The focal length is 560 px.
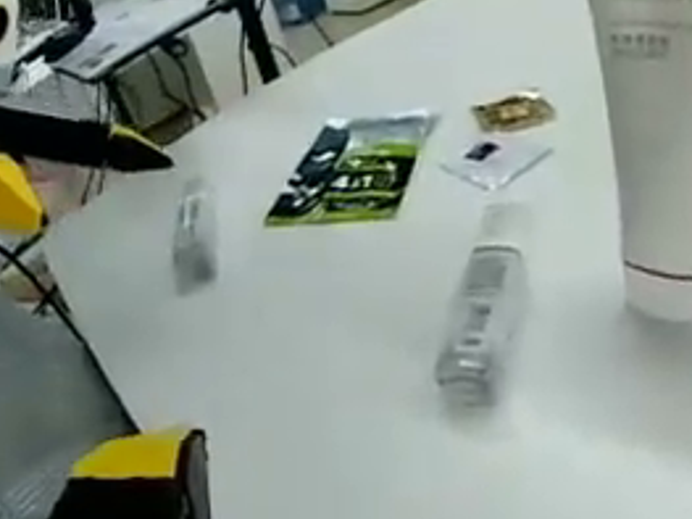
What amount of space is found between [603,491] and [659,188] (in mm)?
127

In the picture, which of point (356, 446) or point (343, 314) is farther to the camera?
point (343, 314)

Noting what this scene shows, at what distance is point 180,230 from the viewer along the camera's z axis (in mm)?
420

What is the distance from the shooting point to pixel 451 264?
0.332 m

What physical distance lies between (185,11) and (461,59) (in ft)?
1.284

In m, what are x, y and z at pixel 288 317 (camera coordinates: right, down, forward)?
(-0.037, 0.036, 0.348)

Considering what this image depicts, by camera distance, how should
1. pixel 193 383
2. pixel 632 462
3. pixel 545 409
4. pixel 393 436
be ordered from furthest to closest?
pixel 193 383 → pixel 393 436 → pixel 545 409 → pixel 632 462

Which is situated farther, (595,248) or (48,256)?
(48,256)

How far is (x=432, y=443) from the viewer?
0.244 meters

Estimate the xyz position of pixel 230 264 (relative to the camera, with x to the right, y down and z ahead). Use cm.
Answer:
(-8.8, 0.5, 41.6)

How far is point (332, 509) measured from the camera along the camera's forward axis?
0.775ft

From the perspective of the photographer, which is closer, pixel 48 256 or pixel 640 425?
pixel 640 425

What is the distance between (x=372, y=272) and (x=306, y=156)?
0.188m

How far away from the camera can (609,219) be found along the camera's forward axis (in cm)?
31.0

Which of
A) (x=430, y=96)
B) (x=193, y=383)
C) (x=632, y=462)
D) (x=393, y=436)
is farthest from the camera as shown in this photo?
(x=430, y=96)

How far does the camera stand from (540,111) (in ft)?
1.425

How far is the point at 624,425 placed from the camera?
212 millimetres

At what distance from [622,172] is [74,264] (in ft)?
1.623

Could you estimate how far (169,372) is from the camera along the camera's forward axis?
1.131ft

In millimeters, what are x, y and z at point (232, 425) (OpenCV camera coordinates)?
(-65, 91, 294)

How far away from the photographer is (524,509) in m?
0.203

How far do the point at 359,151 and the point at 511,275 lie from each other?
0.241 m

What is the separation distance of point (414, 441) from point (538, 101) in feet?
1.087
